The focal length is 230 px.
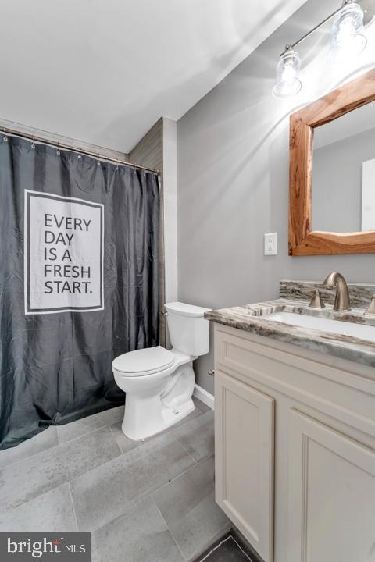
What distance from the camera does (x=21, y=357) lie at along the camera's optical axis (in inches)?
58.3

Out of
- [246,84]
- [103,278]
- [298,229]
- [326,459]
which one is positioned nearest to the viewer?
[326,459]

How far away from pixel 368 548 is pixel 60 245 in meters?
1.88

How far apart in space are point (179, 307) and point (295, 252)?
35.8 inches

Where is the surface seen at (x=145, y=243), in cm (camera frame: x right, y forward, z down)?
(-35, 196, -32)

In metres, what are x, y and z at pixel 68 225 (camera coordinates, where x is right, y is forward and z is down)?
(-0.84, 1.63, -0.39)

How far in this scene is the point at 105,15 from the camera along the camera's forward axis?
3.74 ft

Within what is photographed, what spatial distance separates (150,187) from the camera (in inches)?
77.1

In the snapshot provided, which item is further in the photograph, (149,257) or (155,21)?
(149,257)

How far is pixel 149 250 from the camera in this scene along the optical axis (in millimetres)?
1992

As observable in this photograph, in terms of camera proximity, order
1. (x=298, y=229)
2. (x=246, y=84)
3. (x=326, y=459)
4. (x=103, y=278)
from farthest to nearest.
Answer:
1. (x=103, y=278)
2. (x=246, y=84)
3. (x=298, y=229)
4. (x=326, y=459)

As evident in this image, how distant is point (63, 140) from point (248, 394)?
266 centimetres

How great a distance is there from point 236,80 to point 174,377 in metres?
2.00

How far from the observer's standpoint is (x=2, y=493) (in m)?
1.10

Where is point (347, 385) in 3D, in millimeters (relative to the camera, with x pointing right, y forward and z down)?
(366, 530, 239)

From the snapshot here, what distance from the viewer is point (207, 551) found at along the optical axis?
88 centimetres

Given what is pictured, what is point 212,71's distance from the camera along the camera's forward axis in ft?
4.78

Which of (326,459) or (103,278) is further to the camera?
(103,278)

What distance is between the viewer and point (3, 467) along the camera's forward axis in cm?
124

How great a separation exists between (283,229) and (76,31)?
4.94ft

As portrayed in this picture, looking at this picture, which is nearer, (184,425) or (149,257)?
(184,425)

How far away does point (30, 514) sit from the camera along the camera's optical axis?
100cm

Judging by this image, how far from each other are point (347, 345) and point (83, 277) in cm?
163
